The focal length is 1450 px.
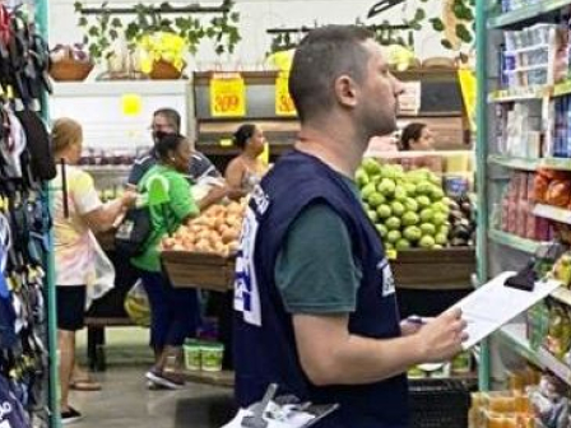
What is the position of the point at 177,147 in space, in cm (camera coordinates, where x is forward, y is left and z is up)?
(985, 73, 45)

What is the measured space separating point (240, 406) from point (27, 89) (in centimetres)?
327

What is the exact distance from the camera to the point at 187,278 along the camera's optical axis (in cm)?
872

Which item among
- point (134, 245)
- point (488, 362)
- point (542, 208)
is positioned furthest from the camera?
point (134, 245)

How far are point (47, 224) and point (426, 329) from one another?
12.1ft

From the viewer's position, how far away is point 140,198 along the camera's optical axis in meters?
9.64

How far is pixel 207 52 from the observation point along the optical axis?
1502 centimetres

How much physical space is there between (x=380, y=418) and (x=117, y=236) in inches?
265

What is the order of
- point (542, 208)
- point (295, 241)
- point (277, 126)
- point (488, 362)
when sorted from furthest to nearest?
1. point (277, 126)
2. point (488, 362)
3. point (542, 208)
4. point (295, 241)

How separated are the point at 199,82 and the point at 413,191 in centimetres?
501

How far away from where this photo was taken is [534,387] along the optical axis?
19.8ft

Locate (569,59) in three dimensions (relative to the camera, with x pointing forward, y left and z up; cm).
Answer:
(539, -103, 56)

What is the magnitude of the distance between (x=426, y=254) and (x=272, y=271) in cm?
465

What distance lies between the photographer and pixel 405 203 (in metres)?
7.74

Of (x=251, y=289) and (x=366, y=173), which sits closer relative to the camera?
(x=251, y=289)

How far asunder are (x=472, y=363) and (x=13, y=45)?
10.6 ft

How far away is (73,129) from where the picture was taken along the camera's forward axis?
8377mm

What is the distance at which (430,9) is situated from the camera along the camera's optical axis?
15.1 metres

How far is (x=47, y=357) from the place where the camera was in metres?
6.56

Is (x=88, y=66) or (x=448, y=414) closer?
(x=448, y=414)

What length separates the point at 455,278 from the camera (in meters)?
7.66

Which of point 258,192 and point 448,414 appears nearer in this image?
point 258,192

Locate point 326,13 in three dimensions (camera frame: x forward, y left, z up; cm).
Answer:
(1602, -45, 218)
